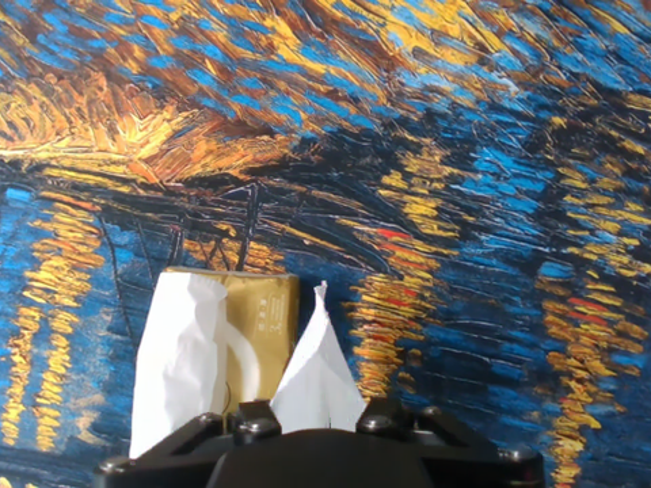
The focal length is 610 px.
(1) the depth at the point at (320, 237)?
Solution: 44.8 centimetres
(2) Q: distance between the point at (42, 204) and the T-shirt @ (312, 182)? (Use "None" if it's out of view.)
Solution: None
(3) Estimate the camera's range to the point at (270, 130).
Solution: 45.5 centimetres
